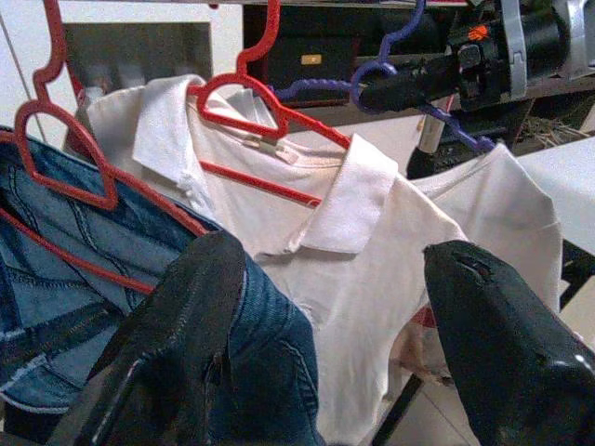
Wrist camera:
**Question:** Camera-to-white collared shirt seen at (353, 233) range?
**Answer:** 0.293m

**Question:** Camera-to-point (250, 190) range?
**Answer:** 0.329m

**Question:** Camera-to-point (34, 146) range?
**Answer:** 0.263m

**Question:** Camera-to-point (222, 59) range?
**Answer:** 0.760m

